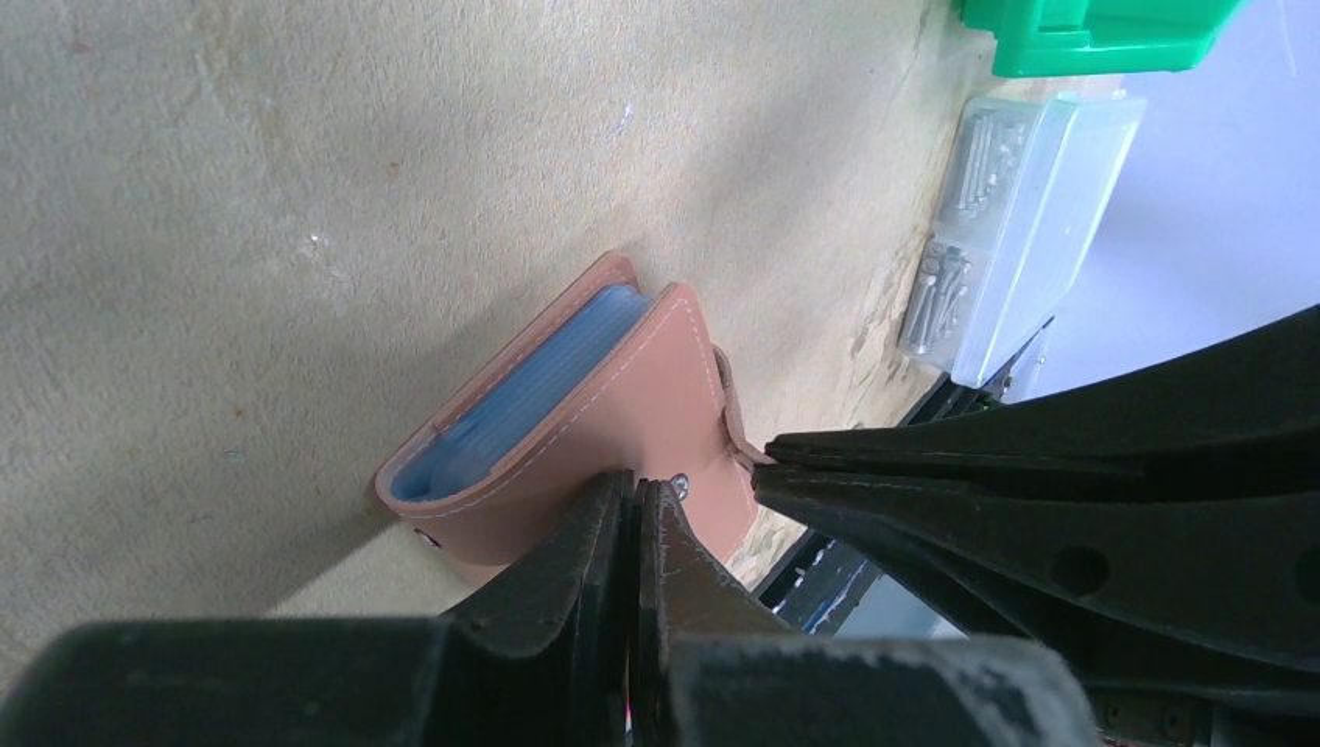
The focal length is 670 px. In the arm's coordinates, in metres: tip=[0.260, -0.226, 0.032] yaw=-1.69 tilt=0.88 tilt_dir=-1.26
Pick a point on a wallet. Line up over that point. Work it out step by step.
Wallet: pixel (603, 396)
Going straight down, the gripper lands at: (549, 435)
Gap right in the image ~ -0.005 m (measured parallel to the ground, though from here the point appears right of the landing spot)
Gap up in the image ~ 0.026 m
Image right, in the arm's axes = (cos(yaw), sin(yaw)) = (cos(-1.69), sin(-1.69)) = (-0.119, -0.993)
Image up, in the arm's axes = (-sin(yaw), cos(yaw)) = (0.993, -0.119)
Move = gap right * image right + gap up * image up = -0.005 * (-0.119, -0.993) + 0.026 * (0.993, -0.119) = (0.026, 0.002) m
New position = tip + move = (0.260, -0.226) + (0.026, 0.002) = (0.286, -0.224) m
Length of the move = sqrt(0.026**2 + 0.002**2) = 0.026 m
Lined up already (within 0.02 m)? 0.026 >= 0.02, so no
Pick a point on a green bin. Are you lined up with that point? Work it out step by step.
Green bin: pixel (1065, 38)
Going straight down, the gripper lands at: (549, 435)
Gap right in the image ~ 0.198 m
Gap up in the image ~ 0.086 m
Image right, in the arm's axes = (cos(yaw), sin(yaw)) = (cos(-1.69), sin(-1.69)) = (-0.119, -0.993)
Image up, in the arm's axes = (-sin(yaw), cos(yaw)) = (0.993, -0.119)
Move = gap right * image right + gap up * image up = 0.198 * (-0.119, -0.993) + 0.086 * (0.993, -0.119) = (0.062, -0.207) m
New position = tip + move = (0.260, -0.226) + (0.062, -0.207) = (0.322, -0.433) m
Length of the move = sqrt(0.062**2 + (-0.207)**2) = 0.216 m
Lined up (within 0.02 m)? 0.216 >= 0.02, so no
